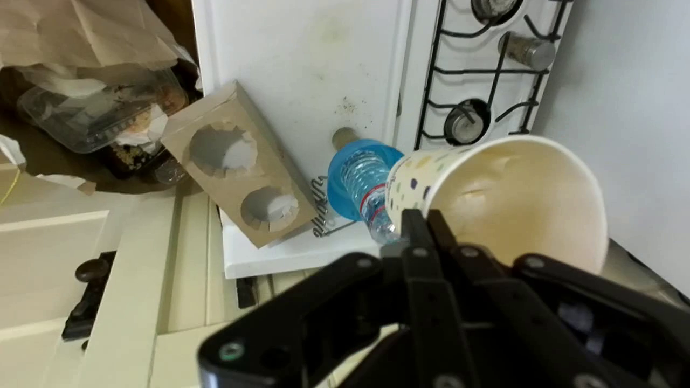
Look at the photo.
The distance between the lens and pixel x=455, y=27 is 64.2cm.
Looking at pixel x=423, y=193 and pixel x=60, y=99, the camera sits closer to pixel x=423, y=193.
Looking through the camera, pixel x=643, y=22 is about 62.5cm away.
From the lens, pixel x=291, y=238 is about 66.8cm away.
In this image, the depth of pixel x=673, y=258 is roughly 62.0cm.
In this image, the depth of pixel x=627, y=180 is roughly 68.9cm.
